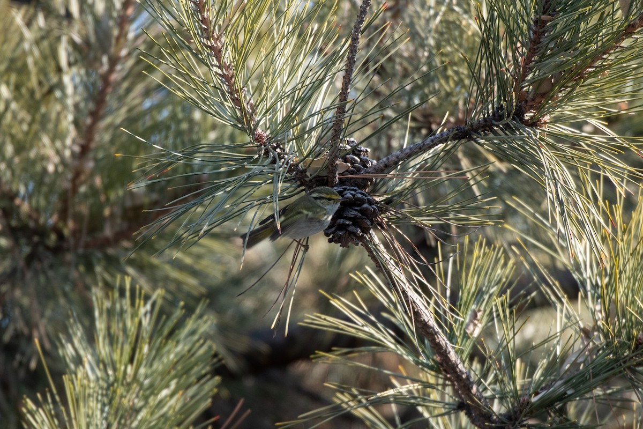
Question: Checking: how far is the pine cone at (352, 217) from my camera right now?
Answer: 66.5 centimetres

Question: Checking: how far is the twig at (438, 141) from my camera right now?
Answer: 66.6 centimetres

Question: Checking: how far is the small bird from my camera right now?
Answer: 69.5 centimetres

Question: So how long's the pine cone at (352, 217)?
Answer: 4.8 centimetres

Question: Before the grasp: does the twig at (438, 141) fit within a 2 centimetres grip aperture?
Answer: Yes

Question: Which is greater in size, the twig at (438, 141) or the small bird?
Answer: The twig

